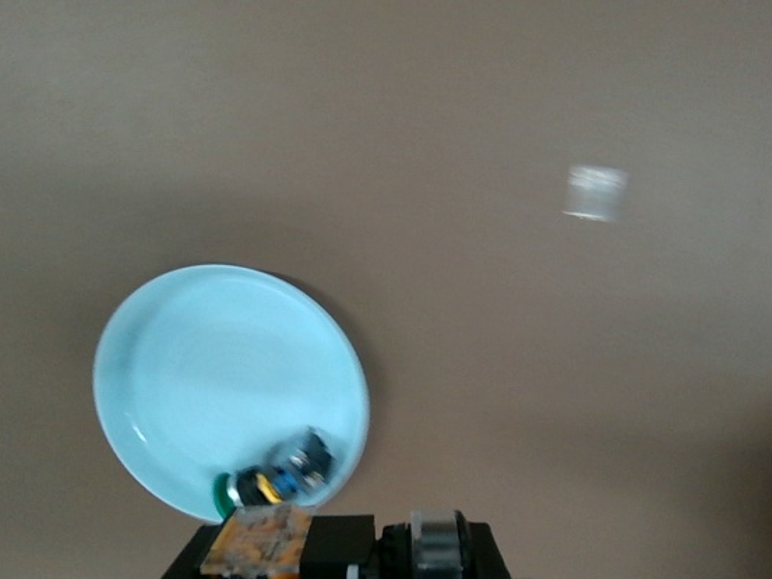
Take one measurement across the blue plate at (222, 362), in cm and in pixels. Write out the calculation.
Actual size ≈ 18.5 cm
Opposite edges: (98, 411), (360, 368)
Size in pixels = √((360 - 98)² + (411 - 368)²) = 266 px
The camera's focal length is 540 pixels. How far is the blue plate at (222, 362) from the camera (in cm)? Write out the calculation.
Distance from the camera = focal length · actual size / size in pixels = 540 · 18.5 / 266 = 37.6 cm
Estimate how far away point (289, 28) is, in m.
0.314
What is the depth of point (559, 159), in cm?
32.1
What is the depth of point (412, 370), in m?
0.363
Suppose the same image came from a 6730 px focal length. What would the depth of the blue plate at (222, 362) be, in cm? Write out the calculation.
Distance from the camera = focal length · actual size / size in pixels = 6730 · 18.5 / 266 = 468.1 cm
